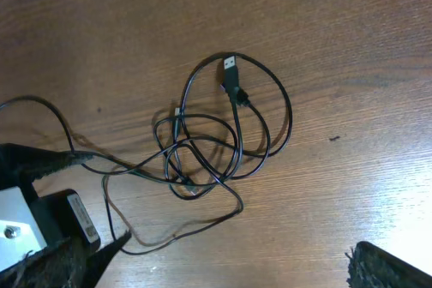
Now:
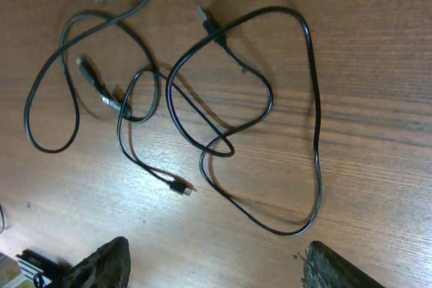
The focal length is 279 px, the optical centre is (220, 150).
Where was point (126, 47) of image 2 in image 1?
[20, 116]
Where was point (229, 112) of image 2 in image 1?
[99, 139]
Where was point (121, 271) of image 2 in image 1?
on the gripper
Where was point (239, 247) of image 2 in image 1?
[139, 239]
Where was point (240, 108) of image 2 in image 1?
[104, 134]
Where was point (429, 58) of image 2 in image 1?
[186, 75]
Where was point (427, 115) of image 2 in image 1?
[199, 105]
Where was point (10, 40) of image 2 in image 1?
out of view
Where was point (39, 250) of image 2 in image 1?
out of view
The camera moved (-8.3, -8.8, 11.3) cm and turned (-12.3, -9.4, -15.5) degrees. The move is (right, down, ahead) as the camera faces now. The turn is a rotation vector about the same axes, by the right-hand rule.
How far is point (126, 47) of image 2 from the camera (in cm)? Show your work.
Match in image 1: (20, 116)
Lens distortion: small
Corrected for the turn = (20, 116) rotated by (12.3, 9.4, 15.5) degrees = (95, 13)
Disparity in y = 13 − 47 = -34 px
Pixels from centre = 13 − 150 = -137 px
Depth = (focal length × move down − pixels from centre × move ahead) / disparity = (279 × (-8.8) − (-137) × 11.3) / (-34) = (-2455.2 − (-1548.1)) / (-34) = -907.1 / (-34) = 26.7 cm
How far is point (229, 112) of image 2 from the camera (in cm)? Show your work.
Match in image 1: (99, 139)
Lens distortion: small
Corrected for the turn = (99, 139) rotated by (12.3, 9.4, 15.5) degrees = (161, 54)
Disparity in x = 161 − 229 = -68 px
Pixels from centre = 161 − 220 = -59 px
Depth = (focal length × move right − pixels from centre × move ahead) / disparity = (279 × (-8.3) − (-59) × 11.3) / (-68) = (-2315.7 − (-666.7)) / (-68) = -1649 / (-68) = 24.2 cm
